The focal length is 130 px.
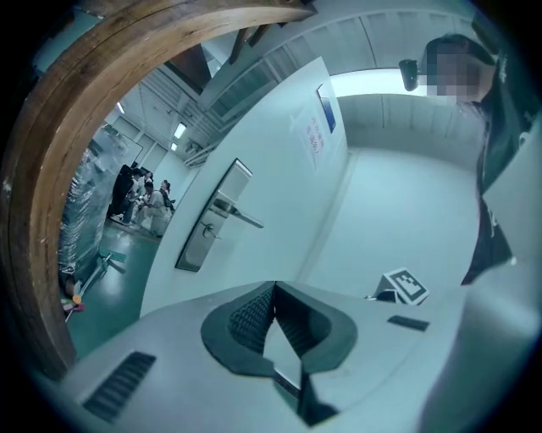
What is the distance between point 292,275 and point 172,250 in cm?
73.9

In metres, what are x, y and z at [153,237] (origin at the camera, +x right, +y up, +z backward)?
(-2.852, -0.492, -2.406)

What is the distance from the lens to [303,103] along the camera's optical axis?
1.444 feet

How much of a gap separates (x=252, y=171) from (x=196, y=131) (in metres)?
3.59

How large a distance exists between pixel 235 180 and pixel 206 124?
3.05 metres

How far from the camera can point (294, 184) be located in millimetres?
549

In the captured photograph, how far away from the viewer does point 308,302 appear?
0.07 m

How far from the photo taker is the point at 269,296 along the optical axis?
0.09 m

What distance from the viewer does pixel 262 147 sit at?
0.38m

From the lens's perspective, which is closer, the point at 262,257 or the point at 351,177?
the point at 262,257

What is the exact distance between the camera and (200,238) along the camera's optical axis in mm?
313

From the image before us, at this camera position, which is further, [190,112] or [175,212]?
[190,112]

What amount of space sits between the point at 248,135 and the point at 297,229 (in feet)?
1.66

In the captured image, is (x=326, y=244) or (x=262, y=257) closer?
(x=262, y=257)

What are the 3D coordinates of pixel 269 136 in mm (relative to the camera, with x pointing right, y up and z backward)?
(-9, 266, -382)

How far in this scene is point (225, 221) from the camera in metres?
0.36

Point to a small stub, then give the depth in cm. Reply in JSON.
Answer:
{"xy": [208, 230], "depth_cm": 32.5}

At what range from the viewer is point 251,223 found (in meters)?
0.36
